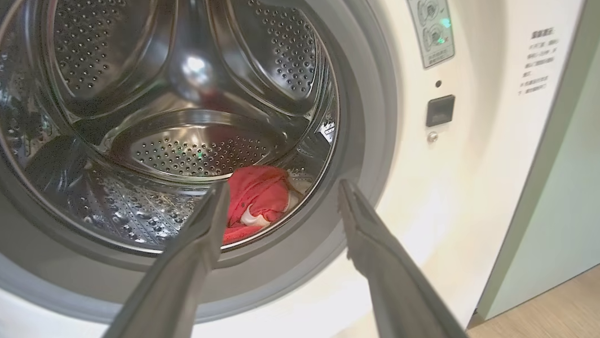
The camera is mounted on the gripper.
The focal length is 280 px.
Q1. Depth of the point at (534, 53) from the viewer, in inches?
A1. Looks like 7.3 inches.

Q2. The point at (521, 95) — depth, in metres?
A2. The camera is 0.203 metres from the point at (521, 95).

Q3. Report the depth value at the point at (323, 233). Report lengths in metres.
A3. Its depth is about 0.271 metres.

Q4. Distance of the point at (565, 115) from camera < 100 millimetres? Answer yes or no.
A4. No.

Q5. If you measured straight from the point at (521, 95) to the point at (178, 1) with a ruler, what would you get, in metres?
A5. Looks like 0.457 metres.

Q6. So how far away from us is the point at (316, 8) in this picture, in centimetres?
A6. 15.4 centimetres or so.

